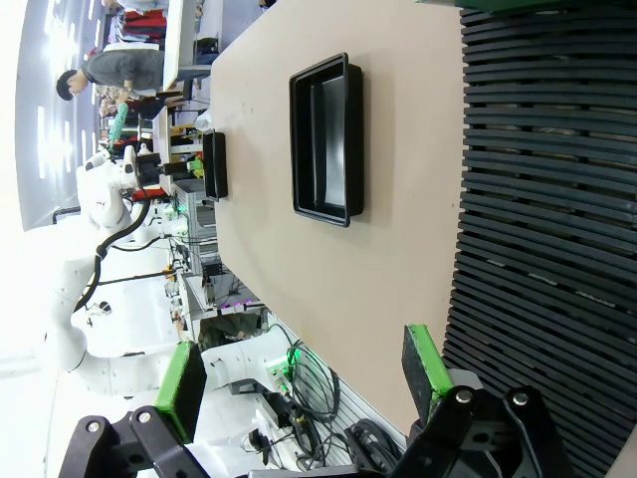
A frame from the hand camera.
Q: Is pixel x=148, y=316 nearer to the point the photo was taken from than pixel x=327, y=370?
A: no
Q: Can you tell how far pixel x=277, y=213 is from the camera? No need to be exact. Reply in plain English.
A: Looks like 624 mm.
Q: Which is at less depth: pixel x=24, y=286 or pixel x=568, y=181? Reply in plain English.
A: I'd say pixel x=568, y=181.
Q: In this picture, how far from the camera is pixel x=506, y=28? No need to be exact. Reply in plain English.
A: Pixel x=506, y=28 sits about 191 mm away.
